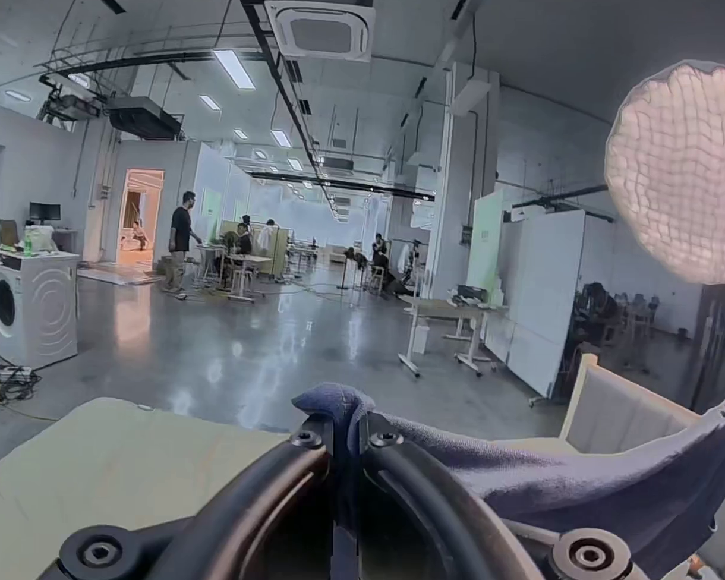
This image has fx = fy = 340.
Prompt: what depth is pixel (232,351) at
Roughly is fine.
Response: 3.19 m

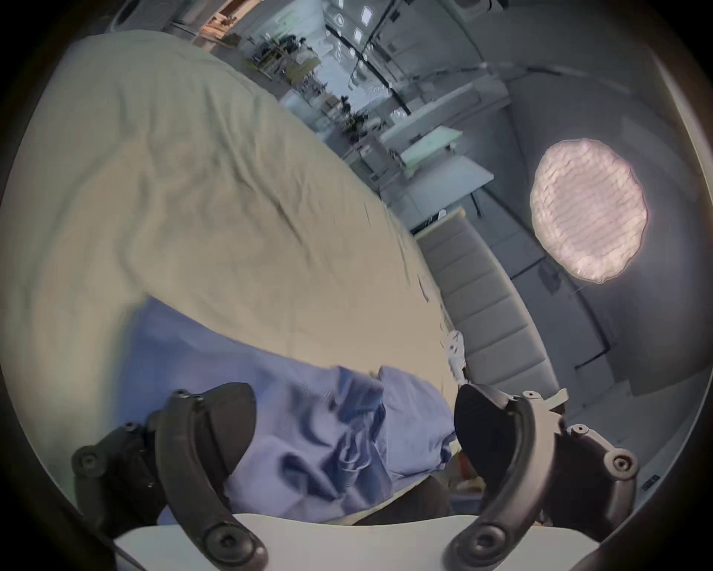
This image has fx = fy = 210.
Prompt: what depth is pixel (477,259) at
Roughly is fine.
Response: 0.97 m

